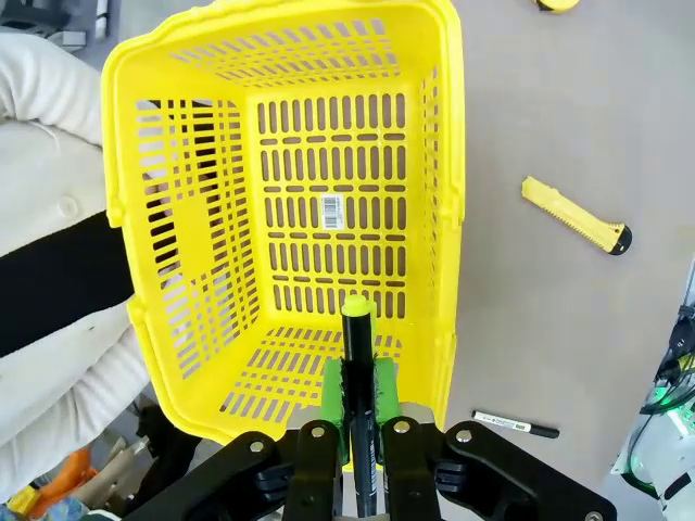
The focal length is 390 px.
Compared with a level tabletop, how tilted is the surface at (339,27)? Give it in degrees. 84
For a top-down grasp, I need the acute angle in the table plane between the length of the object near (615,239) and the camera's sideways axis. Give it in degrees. 18
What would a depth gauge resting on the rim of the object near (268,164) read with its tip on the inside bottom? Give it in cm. 18.6
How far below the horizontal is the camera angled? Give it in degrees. 67
